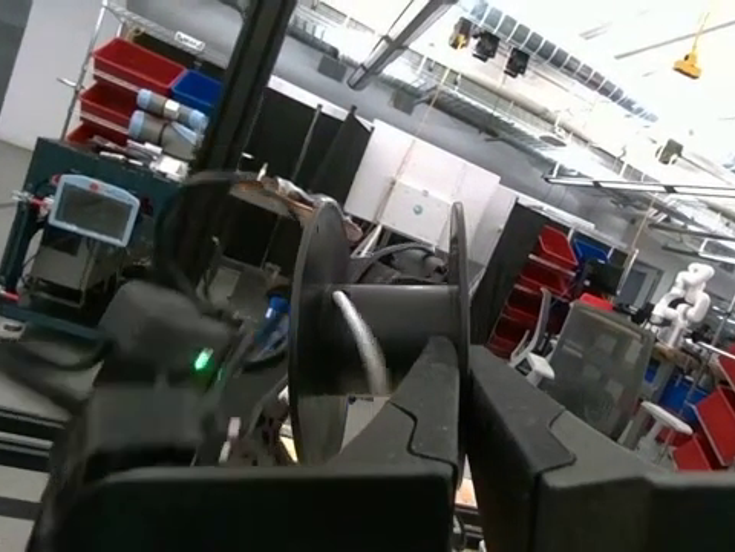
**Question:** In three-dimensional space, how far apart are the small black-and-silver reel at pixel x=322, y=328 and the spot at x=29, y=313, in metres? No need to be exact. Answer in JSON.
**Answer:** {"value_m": 2.56}

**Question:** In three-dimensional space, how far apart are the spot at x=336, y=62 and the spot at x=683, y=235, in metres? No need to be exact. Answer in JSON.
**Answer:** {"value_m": 4.00}

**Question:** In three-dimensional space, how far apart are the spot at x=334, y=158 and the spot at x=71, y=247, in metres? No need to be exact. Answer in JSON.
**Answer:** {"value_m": 2.29}

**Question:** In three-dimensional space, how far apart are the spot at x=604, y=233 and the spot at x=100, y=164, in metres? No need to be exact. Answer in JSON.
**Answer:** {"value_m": 4.73}

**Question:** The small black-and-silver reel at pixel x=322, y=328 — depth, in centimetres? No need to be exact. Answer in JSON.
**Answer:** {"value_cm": 12}

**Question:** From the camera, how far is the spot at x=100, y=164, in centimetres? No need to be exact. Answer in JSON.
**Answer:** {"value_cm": 213}

